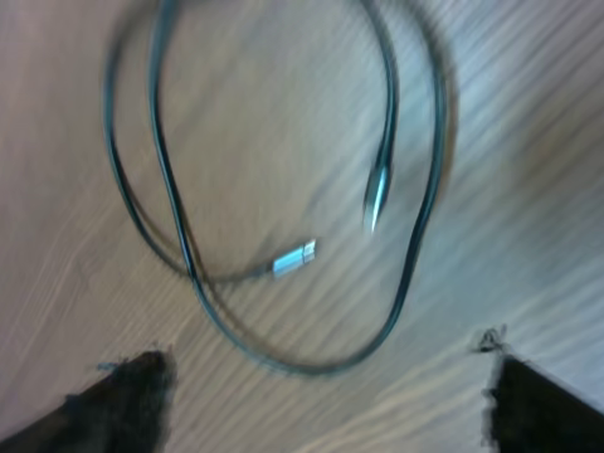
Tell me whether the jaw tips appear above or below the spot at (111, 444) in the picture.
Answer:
above
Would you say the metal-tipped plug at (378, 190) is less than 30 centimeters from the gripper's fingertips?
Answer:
yep
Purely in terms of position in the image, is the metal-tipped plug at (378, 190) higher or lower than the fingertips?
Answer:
higher
